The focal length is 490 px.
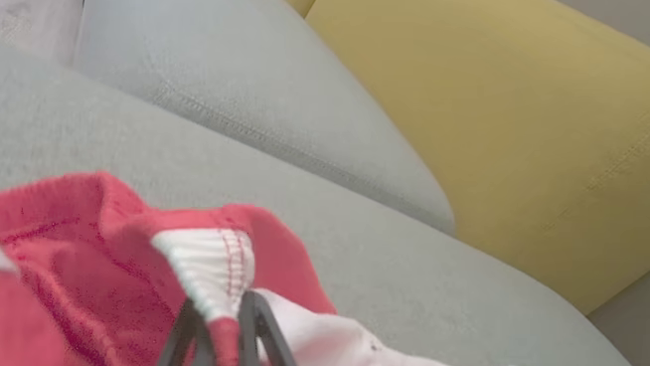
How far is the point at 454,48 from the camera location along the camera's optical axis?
1.067 m

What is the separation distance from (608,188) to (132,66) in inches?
26.07

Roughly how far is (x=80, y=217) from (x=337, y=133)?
0.554 metres

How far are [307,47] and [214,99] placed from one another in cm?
48.8

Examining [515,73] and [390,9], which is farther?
[390,9]

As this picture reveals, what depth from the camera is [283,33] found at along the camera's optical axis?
96.5 centimetres

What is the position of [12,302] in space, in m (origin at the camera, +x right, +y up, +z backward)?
(-0.067, -0.025, -0.093)

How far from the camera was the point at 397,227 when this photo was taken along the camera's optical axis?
441 mm

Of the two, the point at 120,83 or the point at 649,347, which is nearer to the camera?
the point at 120,83

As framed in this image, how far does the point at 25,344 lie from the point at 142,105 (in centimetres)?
27.5

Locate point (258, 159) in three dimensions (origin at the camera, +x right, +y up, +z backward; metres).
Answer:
(-0.051, 0.018, -0.382)

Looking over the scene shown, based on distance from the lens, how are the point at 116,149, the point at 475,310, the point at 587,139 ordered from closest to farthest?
the point at 116,149 < the point at 475,310 < the point at 587,139

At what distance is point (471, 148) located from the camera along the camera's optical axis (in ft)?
3.033

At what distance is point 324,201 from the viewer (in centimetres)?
38.9

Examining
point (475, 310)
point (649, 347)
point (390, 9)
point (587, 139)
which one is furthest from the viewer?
point (390, 9)

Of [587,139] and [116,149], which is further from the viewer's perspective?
[587,139]

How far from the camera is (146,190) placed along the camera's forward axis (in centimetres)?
24.4

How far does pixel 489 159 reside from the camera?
888mm

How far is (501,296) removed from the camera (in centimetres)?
46.5

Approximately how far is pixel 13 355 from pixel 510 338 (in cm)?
37.3

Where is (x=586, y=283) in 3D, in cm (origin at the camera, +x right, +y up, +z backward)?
(43.0, -17.2, -88.3)

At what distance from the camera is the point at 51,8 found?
138.9cm

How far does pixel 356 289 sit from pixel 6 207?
0.655 ft
